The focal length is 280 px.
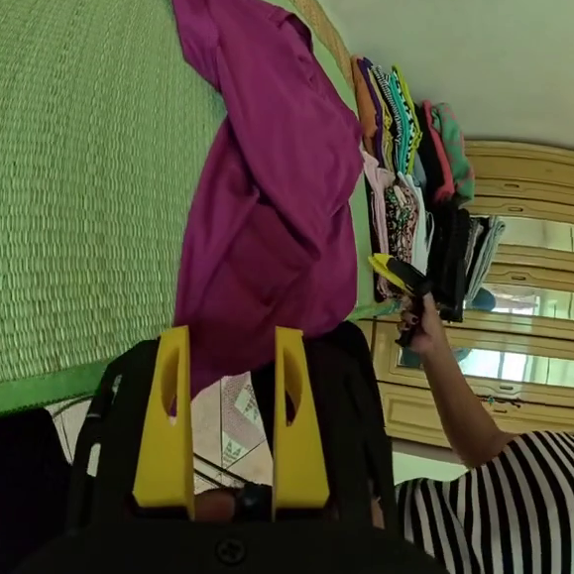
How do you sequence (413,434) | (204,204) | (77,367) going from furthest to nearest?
1. (413,434)
2. (204,204)
3. (77,367)

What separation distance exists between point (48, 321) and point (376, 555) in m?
0.20

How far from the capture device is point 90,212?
0.16m

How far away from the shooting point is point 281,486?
58 millimetres

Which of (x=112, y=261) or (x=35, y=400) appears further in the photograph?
(x=112, y=261)

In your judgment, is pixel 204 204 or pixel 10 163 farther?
pixel 204 204

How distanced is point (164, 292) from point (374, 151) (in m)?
1.00

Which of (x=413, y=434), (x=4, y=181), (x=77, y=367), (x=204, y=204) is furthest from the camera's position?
(x=413, y=434)

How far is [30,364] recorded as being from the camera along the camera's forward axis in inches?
4.63

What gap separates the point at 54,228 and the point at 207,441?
1.13 metres

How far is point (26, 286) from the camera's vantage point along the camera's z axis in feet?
0.39

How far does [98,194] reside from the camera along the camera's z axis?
0.541ft

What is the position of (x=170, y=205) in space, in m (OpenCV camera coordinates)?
(-0.097, -0.073, 0.223)

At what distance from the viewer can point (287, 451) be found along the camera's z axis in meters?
0.07

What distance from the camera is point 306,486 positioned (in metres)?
0.06

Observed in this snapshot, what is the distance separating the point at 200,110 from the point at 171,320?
0.715 feet

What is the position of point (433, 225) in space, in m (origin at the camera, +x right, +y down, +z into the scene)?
(0.740, -0.327, 1.320)

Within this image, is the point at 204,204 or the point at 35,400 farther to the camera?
the point at 204,204

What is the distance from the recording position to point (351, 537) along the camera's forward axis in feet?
0.14

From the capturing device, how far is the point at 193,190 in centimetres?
24.7

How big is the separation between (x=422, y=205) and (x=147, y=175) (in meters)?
0.92

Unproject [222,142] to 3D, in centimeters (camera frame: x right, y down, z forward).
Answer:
(-6.2, -15.6, 27.5)

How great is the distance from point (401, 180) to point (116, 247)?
989mm
